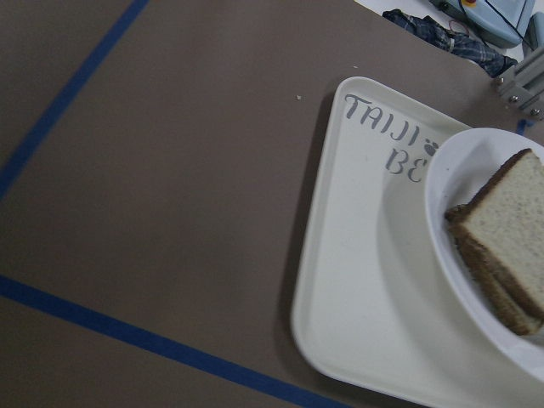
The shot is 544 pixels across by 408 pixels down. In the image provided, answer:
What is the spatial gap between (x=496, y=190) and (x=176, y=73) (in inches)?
11.35

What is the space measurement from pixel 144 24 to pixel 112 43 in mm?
36

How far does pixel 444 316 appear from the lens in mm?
282

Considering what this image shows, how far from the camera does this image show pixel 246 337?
0.25 metres

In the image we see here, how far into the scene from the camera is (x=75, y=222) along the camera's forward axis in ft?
0.85

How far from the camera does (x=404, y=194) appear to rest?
1.074ft

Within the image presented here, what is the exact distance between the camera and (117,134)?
0.977ft

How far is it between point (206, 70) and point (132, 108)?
7.7 centimetres

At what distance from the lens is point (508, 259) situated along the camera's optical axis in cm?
30.1

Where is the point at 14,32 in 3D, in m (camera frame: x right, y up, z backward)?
(-0.212, 0.142, -0.322)

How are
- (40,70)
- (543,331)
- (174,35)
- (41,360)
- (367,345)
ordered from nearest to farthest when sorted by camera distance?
(41,360) → (367,345) → (543,331) → (40,70) → (174,35)

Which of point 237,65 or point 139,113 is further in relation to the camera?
point 237,65

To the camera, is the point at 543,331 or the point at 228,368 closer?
the point at 228,368

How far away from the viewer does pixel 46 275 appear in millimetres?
241

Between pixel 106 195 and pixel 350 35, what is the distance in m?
0.30

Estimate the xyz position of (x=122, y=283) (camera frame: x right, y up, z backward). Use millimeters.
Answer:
(-94, -48, -248)

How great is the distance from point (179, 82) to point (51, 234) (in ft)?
0.53

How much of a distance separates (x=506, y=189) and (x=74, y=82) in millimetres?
364

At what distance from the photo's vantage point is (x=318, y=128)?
0.34m

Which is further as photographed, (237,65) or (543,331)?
(237,65)

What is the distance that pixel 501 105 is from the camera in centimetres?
42.1

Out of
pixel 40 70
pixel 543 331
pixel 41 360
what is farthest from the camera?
pixel 40 70

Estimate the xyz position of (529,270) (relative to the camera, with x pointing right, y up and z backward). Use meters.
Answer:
(0.195, -0.049, -0.300)
